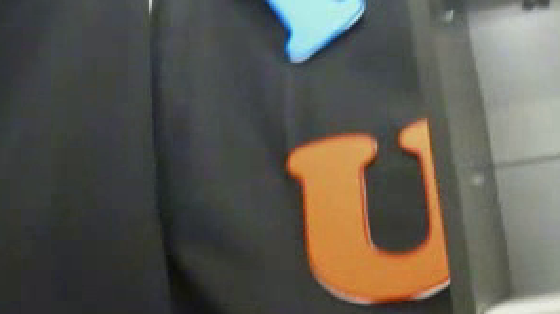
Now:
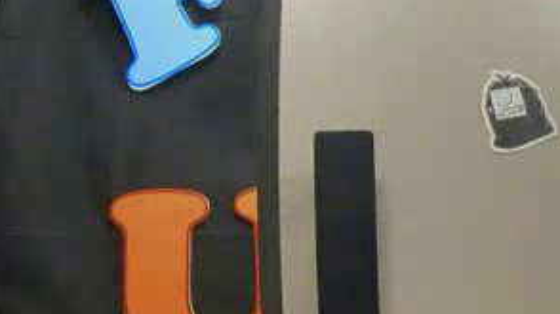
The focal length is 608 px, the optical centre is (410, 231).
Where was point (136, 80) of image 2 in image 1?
[294, 53]
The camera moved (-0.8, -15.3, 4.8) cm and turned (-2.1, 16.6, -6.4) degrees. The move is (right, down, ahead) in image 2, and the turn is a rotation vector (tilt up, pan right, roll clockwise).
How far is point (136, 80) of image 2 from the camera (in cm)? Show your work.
In image 1: (294, 53)
Lens distortion: too large to triangulate
Depth ≈ 81.5 cm
